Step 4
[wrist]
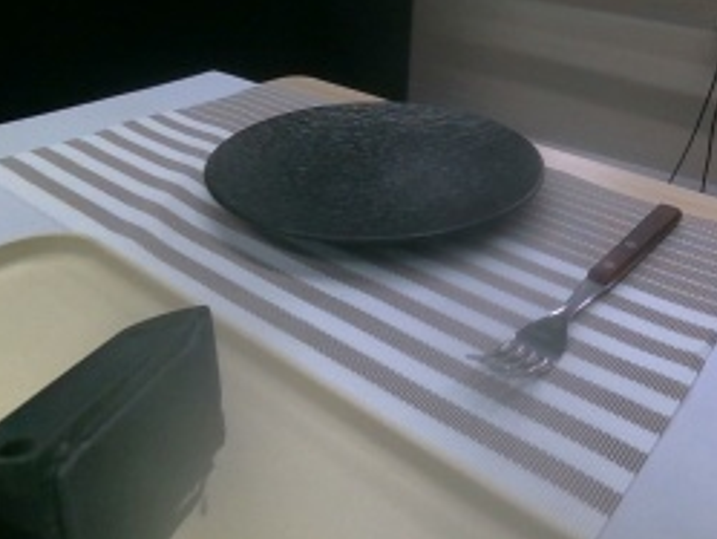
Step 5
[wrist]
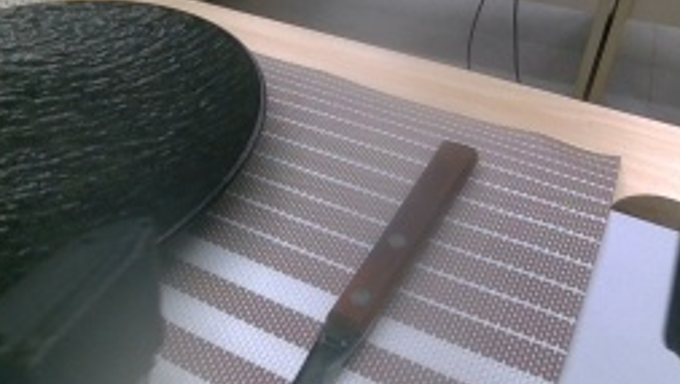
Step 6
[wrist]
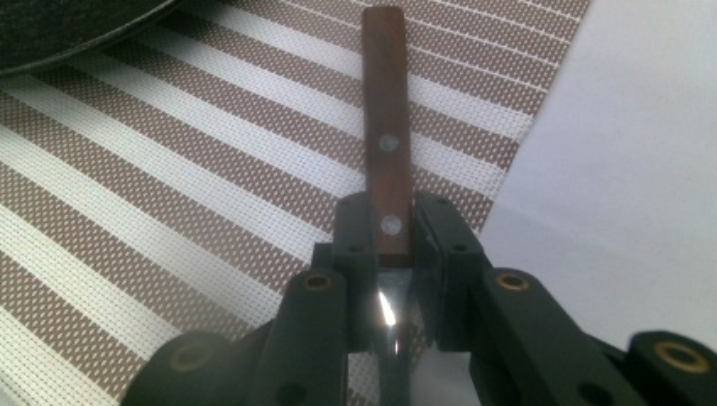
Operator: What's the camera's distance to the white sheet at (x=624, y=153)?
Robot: I'd say 0.114m.
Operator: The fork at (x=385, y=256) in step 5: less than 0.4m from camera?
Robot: Yes.
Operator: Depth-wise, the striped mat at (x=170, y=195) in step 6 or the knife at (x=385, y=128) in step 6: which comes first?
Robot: The knife is in front.
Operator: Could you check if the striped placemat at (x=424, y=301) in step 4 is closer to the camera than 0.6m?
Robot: Yes.
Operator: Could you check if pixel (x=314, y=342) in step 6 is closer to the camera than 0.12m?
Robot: Yes.
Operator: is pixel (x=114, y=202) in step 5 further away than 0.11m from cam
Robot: Yes.
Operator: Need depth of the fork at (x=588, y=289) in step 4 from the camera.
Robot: Estimated at 0.300m.
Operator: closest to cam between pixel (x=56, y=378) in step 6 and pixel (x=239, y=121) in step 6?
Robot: Pixel (x=56, y=378) in step 6 is closest.
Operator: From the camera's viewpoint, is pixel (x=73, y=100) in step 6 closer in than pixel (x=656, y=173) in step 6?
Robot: No.
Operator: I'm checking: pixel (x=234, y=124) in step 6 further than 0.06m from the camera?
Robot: Yes.
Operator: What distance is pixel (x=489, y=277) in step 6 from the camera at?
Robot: Estimated at 0.067m.
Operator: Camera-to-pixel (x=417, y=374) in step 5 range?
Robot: Somewhere near 0.172m.
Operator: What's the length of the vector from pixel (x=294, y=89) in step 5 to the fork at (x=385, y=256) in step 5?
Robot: That's roughly 0.121m.
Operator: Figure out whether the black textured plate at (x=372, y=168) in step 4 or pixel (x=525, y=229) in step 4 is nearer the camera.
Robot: Pixel (x=525, y=229) in step 4 is closer.
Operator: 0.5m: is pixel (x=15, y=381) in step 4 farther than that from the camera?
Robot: No.
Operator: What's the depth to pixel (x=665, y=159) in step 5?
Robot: Maybe 0.267m.
